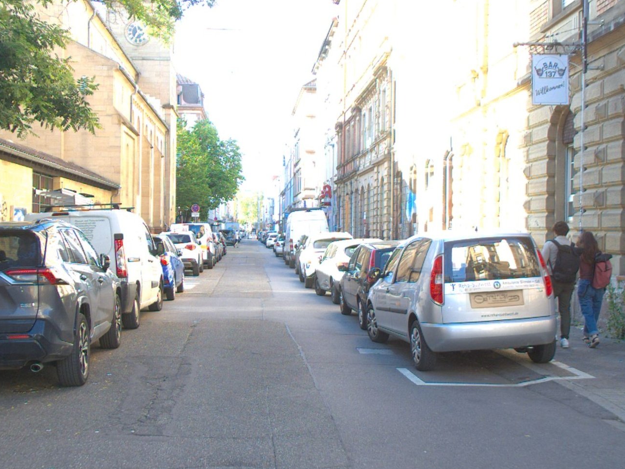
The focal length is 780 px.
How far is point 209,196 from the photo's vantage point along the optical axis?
245 feet

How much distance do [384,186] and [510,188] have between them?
15696 mm

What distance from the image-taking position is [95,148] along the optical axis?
119ft

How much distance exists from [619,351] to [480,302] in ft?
9.27

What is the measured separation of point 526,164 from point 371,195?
21.1 m

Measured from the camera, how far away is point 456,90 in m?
21.9

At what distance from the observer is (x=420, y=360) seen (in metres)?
9.45

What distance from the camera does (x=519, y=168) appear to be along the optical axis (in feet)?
57.6

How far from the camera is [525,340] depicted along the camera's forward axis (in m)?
9.15

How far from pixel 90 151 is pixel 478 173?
865 inches

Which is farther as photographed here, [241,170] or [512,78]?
[241,170]

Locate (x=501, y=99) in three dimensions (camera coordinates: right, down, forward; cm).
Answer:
(434, -296, 1830)

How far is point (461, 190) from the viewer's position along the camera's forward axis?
22.2 m

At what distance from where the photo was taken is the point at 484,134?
19.9m

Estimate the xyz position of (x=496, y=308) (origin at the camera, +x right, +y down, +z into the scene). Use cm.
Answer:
(211, 81, 915)

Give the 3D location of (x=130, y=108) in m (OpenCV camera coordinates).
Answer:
(-9.75, -6.45, 41.47)

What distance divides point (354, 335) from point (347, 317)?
2932 millimetres

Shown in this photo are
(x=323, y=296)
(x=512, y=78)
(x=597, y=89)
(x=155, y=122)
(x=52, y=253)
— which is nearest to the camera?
(x=52, y=253)

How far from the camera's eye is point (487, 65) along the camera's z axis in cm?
1992

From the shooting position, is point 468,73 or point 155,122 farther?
point 155,122

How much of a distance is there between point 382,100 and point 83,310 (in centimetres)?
2766

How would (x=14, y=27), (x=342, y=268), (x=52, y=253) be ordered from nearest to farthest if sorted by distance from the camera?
(x=52, y=253) < (x=14, y=27) < (x=342, y=268)

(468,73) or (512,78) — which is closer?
(512,78)
